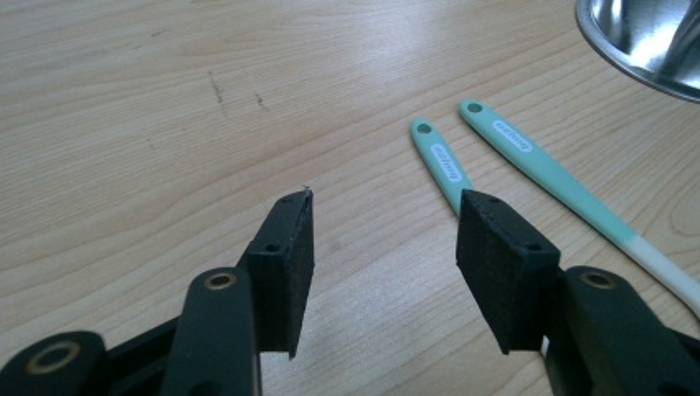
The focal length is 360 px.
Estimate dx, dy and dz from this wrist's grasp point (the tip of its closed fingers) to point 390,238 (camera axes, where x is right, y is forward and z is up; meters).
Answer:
(0.009, 0.051, -0.011)

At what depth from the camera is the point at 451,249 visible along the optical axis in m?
0.161

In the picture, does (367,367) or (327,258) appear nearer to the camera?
(367,367)

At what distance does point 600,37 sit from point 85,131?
1.056 feet

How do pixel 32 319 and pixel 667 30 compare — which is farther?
pixel 667 30

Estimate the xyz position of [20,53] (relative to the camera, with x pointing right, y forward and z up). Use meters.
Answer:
(-0.213, 0.230, 0.093)

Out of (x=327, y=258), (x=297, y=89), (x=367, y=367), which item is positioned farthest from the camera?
(x=297, y=89)

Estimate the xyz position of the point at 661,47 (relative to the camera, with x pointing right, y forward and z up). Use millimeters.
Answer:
(195, 224, 95)

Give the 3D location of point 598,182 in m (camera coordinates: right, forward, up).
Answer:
(0.126, 0.181, 0.008)

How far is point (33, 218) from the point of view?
0.555 ft

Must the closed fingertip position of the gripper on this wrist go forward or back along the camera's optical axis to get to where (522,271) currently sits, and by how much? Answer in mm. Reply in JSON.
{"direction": "back", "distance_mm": 43}

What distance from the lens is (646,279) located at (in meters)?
0.155

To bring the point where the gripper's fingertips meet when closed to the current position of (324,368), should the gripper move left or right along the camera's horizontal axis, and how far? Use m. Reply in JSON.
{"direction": "left", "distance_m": 0.020}

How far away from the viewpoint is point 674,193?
17.7cm

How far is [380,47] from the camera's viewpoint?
0.234 m

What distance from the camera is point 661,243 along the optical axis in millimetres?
163

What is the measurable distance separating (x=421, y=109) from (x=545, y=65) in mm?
92

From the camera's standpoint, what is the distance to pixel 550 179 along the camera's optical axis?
0.174 m

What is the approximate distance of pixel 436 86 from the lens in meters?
0.216

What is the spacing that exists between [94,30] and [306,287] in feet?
0.858

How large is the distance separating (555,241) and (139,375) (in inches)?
6.55

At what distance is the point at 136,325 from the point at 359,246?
97mm

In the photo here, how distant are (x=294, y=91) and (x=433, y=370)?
0.164 meters

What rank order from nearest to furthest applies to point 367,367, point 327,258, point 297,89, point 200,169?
1. point 367,367
2. point 327,258
3. point 200,169
4. point 297,89

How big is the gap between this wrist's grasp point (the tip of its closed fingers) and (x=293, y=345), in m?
0.049

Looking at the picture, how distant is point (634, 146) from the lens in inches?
7.58
